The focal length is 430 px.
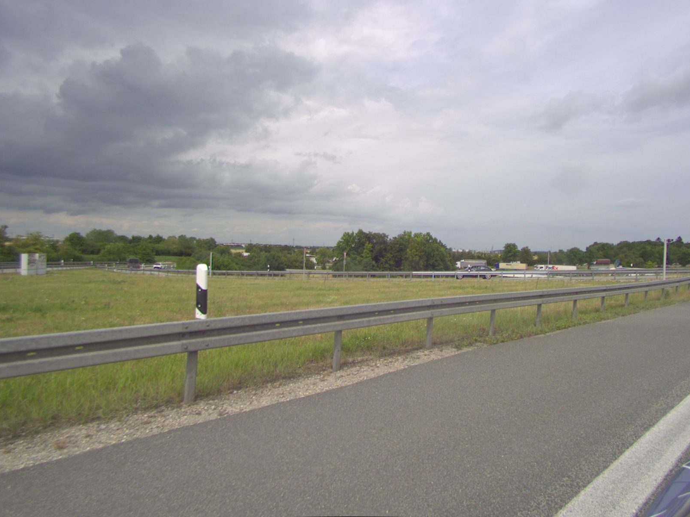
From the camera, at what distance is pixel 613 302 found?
13568mm

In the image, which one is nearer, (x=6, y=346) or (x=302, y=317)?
(x=6, y=346)

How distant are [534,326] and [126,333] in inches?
317

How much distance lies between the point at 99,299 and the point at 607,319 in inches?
584

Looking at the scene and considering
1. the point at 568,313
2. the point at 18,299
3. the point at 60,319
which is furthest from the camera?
the point at 18,299

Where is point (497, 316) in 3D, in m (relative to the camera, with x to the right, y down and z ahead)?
(3.58, 1.31, 10.03)

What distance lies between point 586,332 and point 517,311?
205 centimetres

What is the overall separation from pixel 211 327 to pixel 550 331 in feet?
23.2

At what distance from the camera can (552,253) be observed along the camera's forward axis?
155 ft

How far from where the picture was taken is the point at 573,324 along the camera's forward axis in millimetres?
9471

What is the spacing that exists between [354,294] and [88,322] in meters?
10.4

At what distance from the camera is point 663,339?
302 inches

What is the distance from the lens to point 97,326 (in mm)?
9355

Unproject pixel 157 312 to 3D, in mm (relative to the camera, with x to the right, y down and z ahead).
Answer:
(-4979, 1377, 11469)

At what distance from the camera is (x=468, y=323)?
30.4ft

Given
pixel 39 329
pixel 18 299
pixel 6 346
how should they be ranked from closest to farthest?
pixel 6 346, pixel 39 329, pixel 18 299

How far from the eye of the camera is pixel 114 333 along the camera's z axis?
8.56m

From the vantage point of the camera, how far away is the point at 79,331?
8.65 metres

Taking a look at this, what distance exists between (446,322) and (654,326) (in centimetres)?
457

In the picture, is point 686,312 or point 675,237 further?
point 675,237

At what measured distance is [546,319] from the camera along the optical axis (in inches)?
391

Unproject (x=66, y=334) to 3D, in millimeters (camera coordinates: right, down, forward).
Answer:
(-5437, 1417, 8459)

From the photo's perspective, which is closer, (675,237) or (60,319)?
(60,319)
